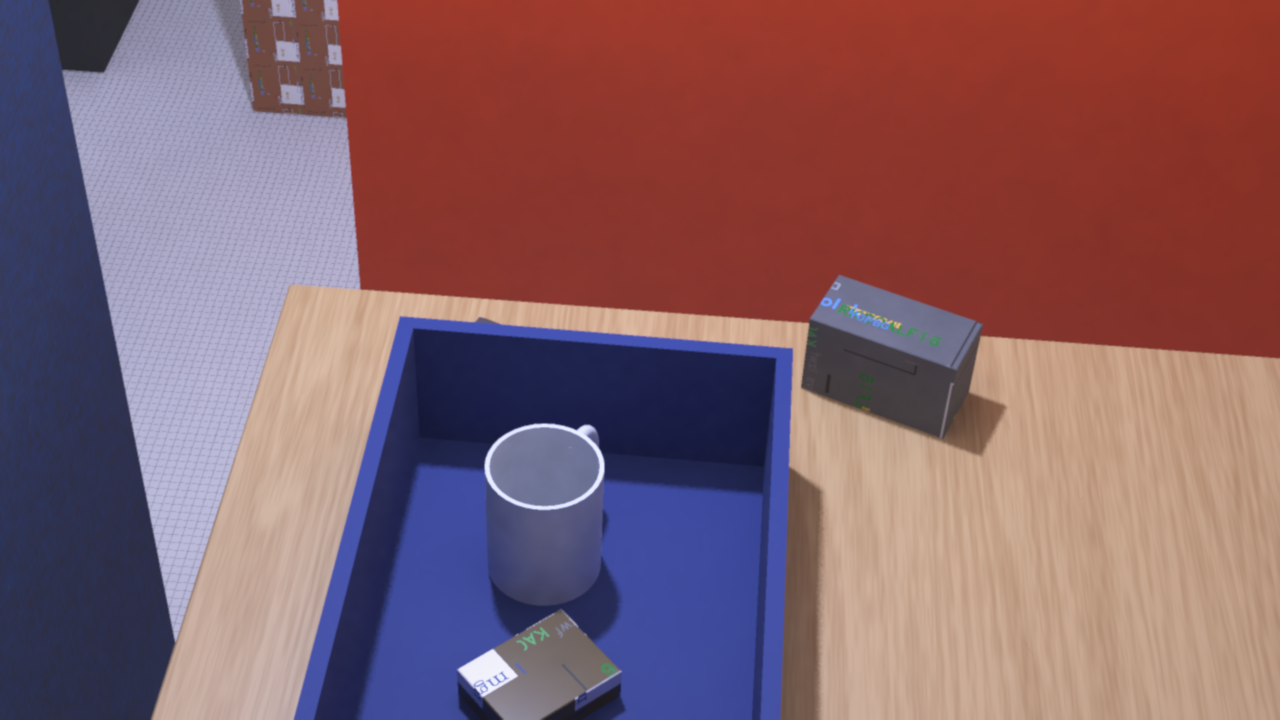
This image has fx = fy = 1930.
Question: How do the spot at pixel 163,511 and the box at 890,355 compare, which is closer to the camera?
Answer: The box at 890,355

Question: ok so the mug at 544,537 and the spot at pixel 1065,118, which one is further away from the camera in this shot
Answer: The spot at pixel 1065,118

Question: The mug at 544,537 from the box at 890,355, distance? No need to be exact.
Answer: Approximately 34 centimetres

Question: Please give distance of the spot at pixel 163,511 from the spot at pixel 378,170. No need to be exact.
Answer: Approximately 61 centimetres

Question: Next: the spot at pixel 378,170 or the spot at pixel 417,617, which is closer to the camera?
Answer: The spot at pixel 417,617

Question: Does the camera see the spot at pixel 1012,310 from a shorter distance than the spot at pixel 353,538? Yes or no?
Answer: No

Question: Compute the depth of the spot at pixel 342,519 in camera coordinates. No need to be exact.
Answer: Approximately 148 centimetres

